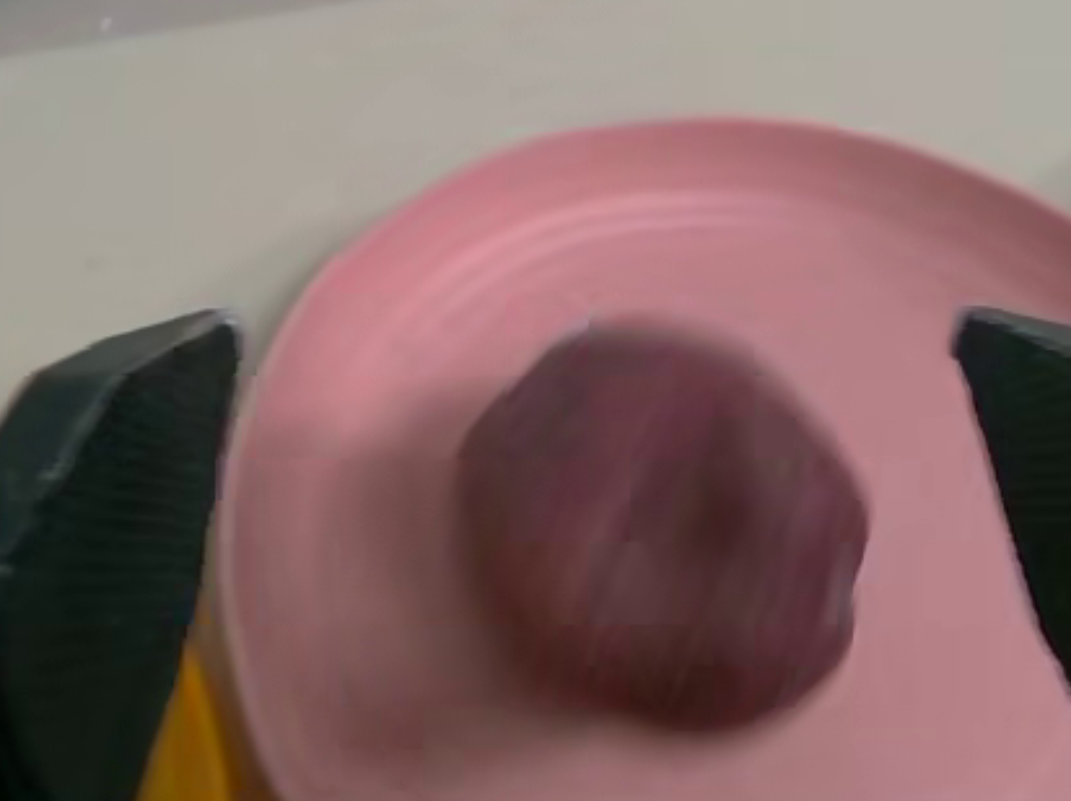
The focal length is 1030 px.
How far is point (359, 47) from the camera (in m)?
0.32
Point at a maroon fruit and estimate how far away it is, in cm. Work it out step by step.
Location: (662, 522)
Endpoints: (525, 373), (797, 700)
Apparent size = √((797 − 525)² + (700 − 373)²) = 425 px
Actual size ≈ 6.4 cm
Distance = focal length × actual size / apparent size = 1030 × 6.4 / 425 = 15.5 cm
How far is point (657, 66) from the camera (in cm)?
31.3
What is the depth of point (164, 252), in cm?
24.9
